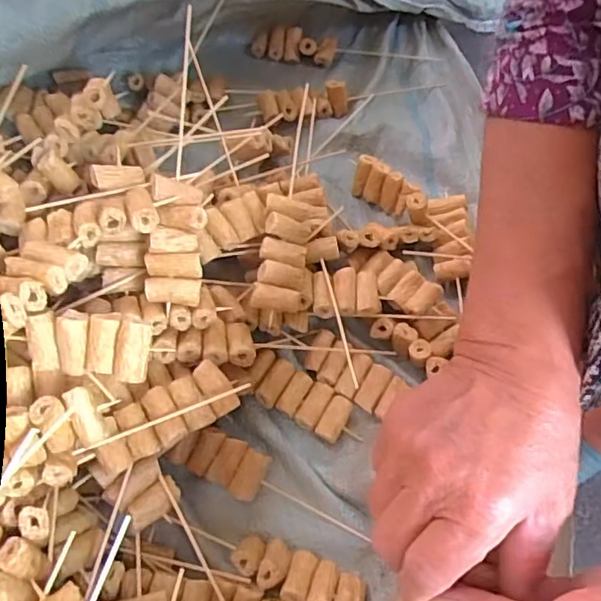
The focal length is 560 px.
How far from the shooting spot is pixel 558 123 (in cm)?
27.2

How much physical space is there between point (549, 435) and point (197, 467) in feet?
0.917

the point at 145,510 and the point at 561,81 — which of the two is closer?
the point at 561,81

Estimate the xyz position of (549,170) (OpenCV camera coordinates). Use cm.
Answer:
(12.3, -6.4, 27.5)

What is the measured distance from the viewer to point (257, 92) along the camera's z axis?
0.643m

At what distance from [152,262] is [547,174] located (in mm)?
268

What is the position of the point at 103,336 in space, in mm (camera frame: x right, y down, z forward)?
(-118, 22, 333)

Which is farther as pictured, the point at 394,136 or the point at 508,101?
the point at 394,136

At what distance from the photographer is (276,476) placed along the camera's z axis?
1.456 ft

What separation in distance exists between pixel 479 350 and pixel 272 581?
22.9 cm

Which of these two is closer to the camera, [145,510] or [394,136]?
[145,510]

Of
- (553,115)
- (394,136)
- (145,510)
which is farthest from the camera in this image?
(394,136)

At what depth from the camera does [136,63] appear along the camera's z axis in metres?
0.648

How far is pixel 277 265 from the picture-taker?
1.484 ft

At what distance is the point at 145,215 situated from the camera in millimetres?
387

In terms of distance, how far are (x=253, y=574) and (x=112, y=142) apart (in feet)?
1.225

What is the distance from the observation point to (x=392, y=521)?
262 mm

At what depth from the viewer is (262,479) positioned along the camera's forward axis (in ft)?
1.425

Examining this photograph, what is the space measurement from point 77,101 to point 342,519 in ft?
1.290

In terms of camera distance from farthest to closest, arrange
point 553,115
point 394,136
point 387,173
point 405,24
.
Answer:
point 405,24 > point 394,136 > point 387,173 > point 553,115

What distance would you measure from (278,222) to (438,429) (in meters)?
0.250

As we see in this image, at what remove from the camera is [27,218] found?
40.8 cm

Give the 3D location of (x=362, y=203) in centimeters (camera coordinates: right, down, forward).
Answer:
(6.5, -10.2, 58.3)
